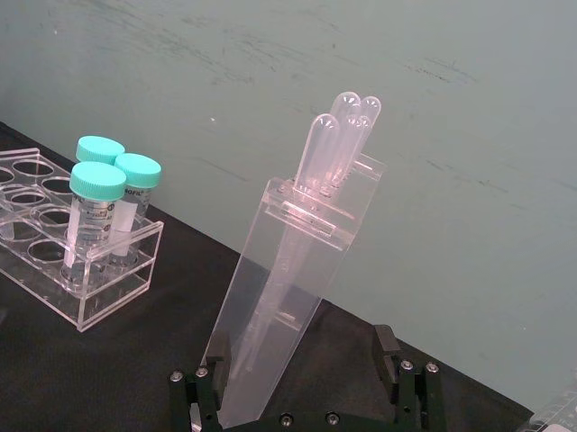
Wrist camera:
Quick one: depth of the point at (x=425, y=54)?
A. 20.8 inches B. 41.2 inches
A.
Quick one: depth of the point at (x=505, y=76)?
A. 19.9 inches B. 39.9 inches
A.
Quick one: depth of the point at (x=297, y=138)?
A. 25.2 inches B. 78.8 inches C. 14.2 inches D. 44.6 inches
A.
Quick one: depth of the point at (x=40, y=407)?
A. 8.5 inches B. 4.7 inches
A.
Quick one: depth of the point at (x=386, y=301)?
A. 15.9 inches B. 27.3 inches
B.
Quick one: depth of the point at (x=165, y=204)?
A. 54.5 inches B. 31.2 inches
B.
